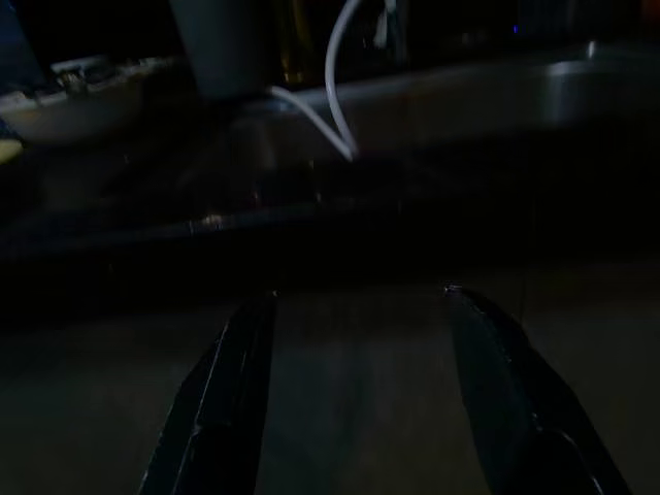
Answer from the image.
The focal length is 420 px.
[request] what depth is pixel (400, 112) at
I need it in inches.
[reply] 23 in.
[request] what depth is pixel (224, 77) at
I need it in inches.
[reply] 23 in.
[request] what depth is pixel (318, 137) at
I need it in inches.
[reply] 23 in.
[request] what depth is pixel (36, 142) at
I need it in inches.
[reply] 17 in.
